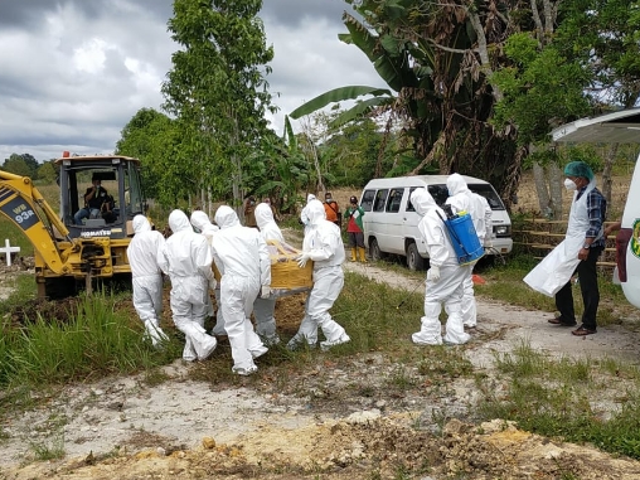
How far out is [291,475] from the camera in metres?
4.01

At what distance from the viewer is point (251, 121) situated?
15.6 meters

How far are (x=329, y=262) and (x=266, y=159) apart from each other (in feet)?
58.2

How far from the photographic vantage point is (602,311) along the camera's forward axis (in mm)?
8411

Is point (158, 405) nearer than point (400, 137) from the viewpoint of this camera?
Yes

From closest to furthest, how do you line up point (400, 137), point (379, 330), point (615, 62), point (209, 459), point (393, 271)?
point (209, 459) < point (379, 330) < point (615, 62) < point (393, 271) < point (400, 137)

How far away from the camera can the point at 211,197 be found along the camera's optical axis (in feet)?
58.9

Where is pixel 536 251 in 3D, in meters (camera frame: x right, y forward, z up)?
(4.26, 13.09, -0.22)

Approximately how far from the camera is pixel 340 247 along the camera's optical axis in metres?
6.86

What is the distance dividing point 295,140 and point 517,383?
19.6 metres

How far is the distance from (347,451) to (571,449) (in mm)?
1419

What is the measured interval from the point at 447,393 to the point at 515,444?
1283mm

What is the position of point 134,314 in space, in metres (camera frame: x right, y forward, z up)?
(-2.43, 8.38, -0.97)

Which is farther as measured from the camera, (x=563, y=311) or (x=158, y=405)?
(x=563, y=311)

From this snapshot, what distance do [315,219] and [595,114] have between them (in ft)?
17.0

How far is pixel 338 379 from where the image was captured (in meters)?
6.08

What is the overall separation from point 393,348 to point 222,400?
2.12 meters

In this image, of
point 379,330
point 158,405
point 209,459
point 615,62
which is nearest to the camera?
point 209,459

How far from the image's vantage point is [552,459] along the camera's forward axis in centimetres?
401

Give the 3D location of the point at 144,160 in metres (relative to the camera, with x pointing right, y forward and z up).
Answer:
(-7.57, 27.59, 3.42)

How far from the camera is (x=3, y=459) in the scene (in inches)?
178

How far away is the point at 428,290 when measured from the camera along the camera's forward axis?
7.15m
